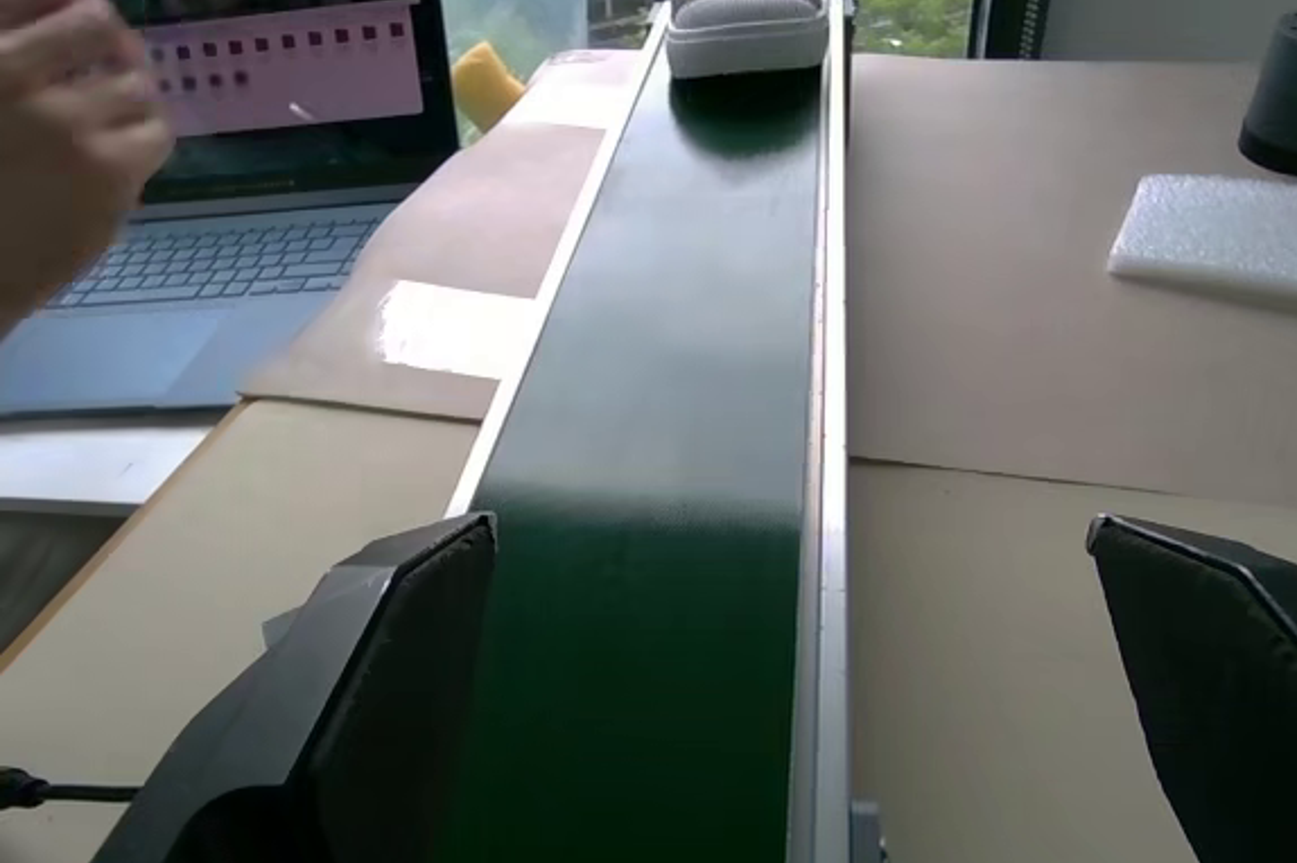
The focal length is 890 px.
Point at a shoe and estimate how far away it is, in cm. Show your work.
Location: (751, 14)
Endpoints: (672, 18), (825, 18)
Span in pixels = 825 − 672 = 153 px
Physical span ≈ 5.9 cm
Distance from the camera = focal length × physical span / span in pixels = 890 × 5.9 / 153 = 34.3 cm
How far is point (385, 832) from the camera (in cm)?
6.8
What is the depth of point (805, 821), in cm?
14.5
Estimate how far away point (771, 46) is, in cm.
33.4
